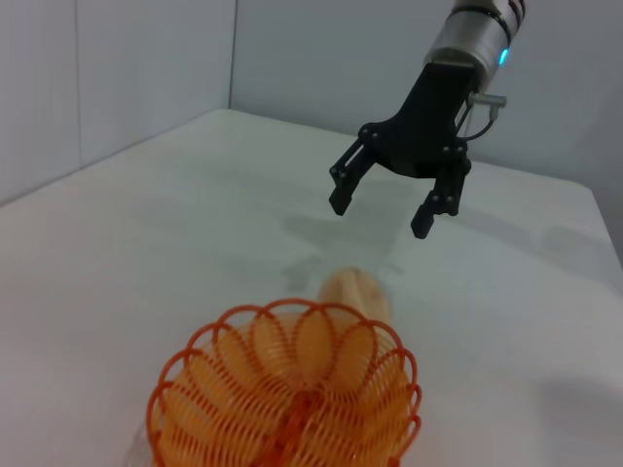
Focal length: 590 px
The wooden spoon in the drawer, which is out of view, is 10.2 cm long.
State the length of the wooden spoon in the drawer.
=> The wooden spoon is 10.2 cm long.
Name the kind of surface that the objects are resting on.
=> A plain white tabletop
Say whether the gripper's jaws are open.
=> Yes, they're open.
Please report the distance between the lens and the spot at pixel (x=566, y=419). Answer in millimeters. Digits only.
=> 408
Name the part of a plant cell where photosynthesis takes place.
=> The chloroplast
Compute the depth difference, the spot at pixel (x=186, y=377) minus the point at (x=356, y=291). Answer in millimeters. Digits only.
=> -88
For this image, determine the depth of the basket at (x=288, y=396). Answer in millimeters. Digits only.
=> 378
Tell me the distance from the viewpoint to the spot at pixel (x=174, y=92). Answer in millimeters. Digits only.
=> 813
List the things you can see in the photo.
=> There's a black robot gripper on an arm, an orange woven basket with a red object inside, and a beige object behind the basket, with pale panels around.
